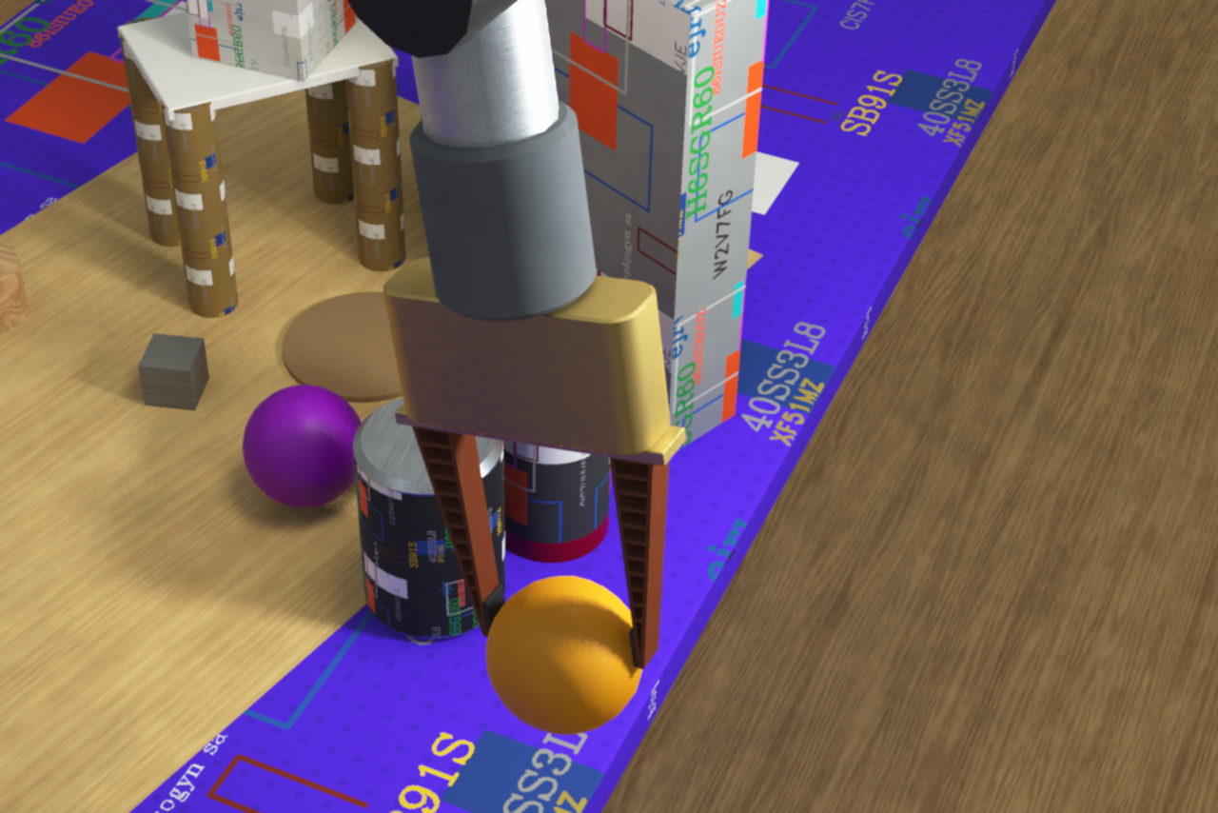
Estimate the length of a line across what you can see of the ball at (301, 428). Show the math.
Real size ~ 6.5 cm
Edges: (293, 505), (307, 384)
Apparent size = sqrt((307 - 293)**2 + (505 - 384)**2) = 122 px
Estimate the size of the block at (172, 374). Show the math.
Real size ~ 4.2 cm
Edges: (169, 408), (177, 336)
Apparent size = sqrt((177 - 169)**2 + (408 - 336)**2) = 72 px
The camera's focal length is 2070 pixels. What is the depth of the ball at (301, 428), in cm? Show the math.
Depth = focal length * real size / apparent size = 2070 * 6.5 / 122 = 110.3 cm
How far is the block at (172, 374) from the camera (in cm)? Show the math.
Depth = focal length * real size / apparent size = 2070 * 4.2 / 72 = 120.8 cm
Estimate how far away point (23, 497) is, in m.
1.138
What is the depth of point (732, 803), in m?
2.170
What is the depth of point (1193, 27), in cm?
339.7
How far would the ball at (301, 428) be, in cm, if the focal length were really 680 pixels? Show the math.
Depth = focal length * real size / apparent size = 680 * 6.5 / 122 = 36.2 cm
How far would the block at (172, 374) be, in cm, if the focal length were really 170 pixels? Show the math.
Depth = focal length * real size / apparent size = 170 * 4.2 / 72 = 9.9 cm
